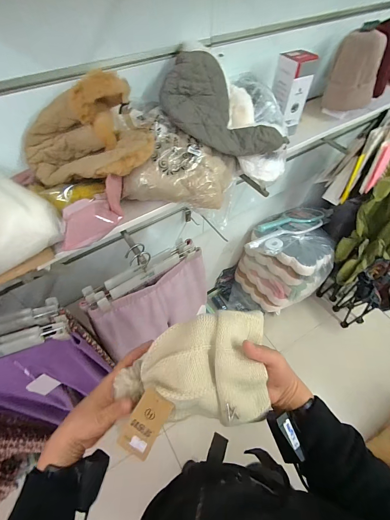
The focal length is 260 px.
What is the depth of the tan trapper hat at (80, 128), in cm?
54.2
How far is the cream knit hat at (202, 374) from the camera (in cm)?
38.6
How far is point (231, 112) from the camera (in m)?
0.604
